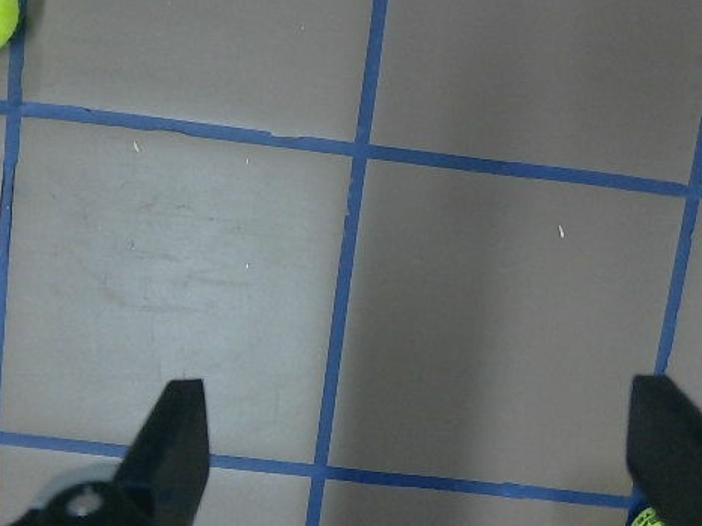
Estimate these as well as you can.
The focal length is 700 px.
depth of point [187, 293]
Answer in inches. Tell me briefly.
From the lens, point [187, 293] is about 19.6 in away.

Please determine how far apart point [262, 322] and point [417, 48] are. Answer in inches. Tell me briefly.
Straight-line distance, point [262, 322] to point [417, 48]: 8.6 in.

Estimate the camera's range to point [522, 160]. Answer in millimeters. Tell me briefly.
The range from the camera to point [522, 160] is 485 mm.

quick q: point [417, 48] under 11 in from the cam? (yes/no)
no

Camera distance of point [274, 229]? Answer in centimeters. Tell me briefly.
The estimated depth of point [274, 229] from the camera is 49.1 cm.

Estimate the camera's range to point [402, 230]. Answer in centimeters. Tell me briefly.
The depth of point [402, 230] is 49.2 cm.

